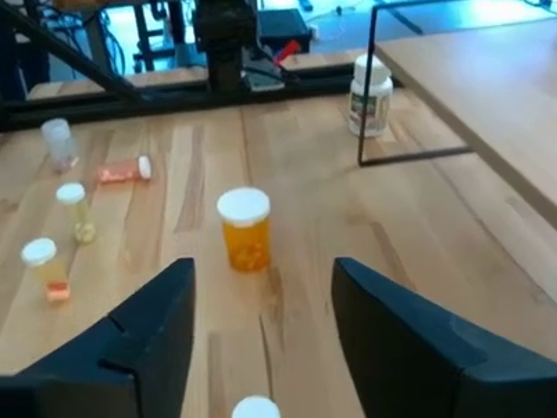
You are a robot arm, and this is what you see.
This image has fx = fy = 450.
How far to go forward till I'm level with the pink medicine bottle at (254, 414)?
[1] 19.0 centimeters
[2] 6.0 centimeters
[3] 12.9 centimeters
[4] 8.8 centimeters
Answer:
[4]
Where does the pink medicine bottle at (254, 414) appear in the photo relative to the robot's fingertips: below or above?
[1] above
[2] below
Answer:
[2]
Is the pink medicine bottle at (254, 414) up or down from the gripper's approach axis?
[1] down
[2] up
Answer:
[1]
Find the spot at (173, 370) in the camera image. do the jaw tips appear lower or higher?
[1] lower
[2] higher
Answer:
[2]
